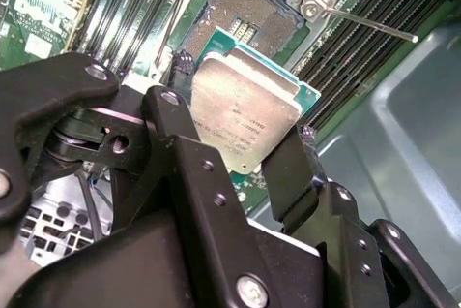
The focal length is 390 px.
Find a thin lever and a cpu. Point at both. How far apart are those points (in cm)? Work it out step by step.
Thin lever: at (368, 23), depth ≈ 17.0 cm
Cpu: at (243, 117), depth ≈ 14.8 cm
Gap across the image ≈ 7.4 cm
Depth gap = 17.0 - 14.8 = 2.2 cm
Distance = √(gap across the image² + depth gap²) = √(7.4² + 2.2²) = 7.7 cm
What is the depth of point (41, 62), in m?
0.10
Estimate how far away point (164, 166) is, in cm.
9.4
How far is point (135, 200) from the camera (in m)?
0.10
